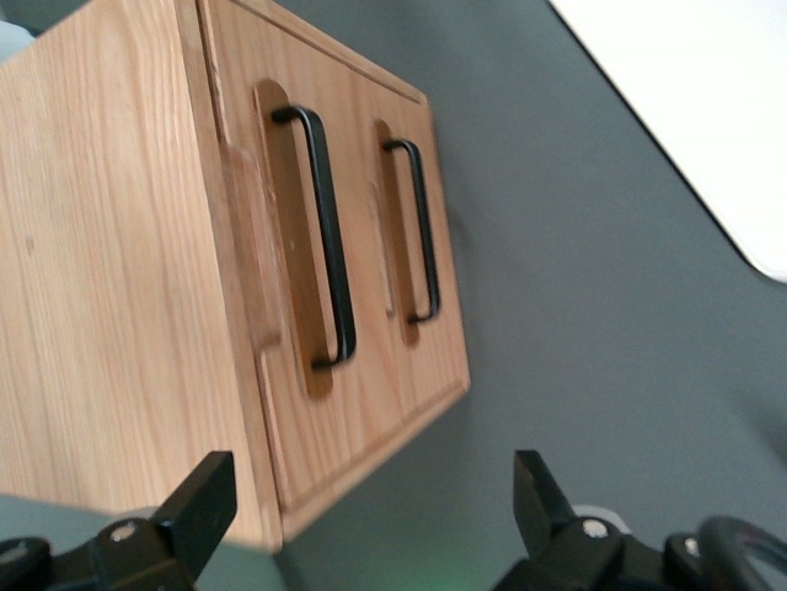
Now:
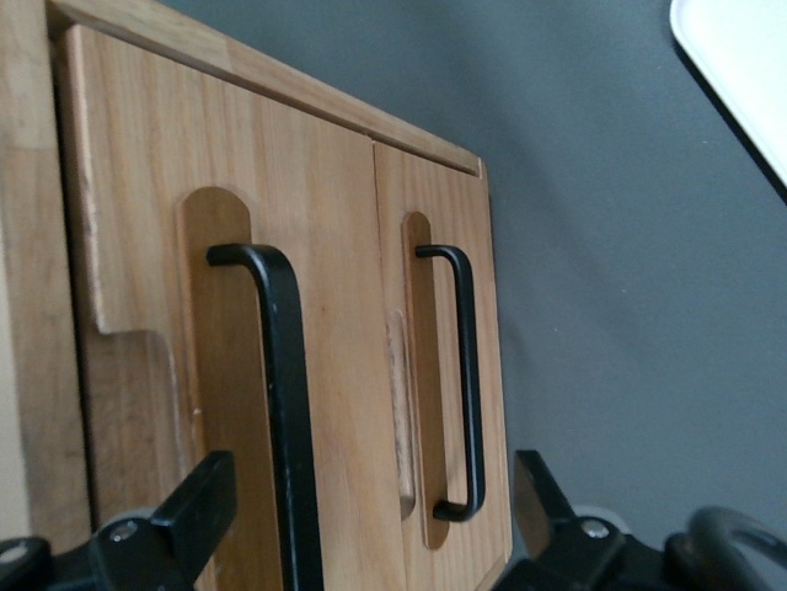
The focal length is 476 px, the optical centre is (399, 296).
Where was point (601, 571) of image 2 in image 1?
on the gripper
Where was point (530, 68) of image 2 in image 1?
[454, 25]
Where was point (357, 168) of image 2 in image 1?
[341, 84]
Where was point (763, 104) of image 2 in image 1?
[604, 38]
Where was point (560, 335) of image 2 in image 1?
[490, 218]
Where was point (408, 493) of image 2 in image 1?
[390, 308]
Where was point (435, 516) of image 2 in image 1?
[409, 325]
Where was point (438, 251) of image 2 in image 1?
[398, 143]
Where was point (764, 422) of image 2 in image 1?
[624, 253]
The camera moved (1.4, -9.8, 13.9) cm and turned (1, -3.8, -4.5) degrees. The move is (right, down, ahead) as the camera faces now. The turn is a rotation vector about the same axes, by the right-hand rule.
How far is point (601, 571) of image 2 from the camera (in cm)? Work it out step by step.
Same point in image 1: it moves with the camera, so can't triangulate
Depth by eye: about 8.1 cm
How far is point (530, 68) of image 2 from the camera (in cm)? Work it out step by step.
Same point in image 1: (454, 25)
Lens distortion: small
Without the rotation = (454, 25) rotated by (-1, 3.8, 4.5) degrees = (506, 39)
Disparity in y = 39 - 68 = -29 px
Pixels from centre = 39 - 296 = -257 px
Depth = (focal length * move down - pixels from centre * move ahead) / disparity = (476 * (-9.8) - (-257) * 13.9) / (-29) = (-4664.8 - (-3572.3)) / (-29) = -1092.5 / (-29) = 37.7 cm
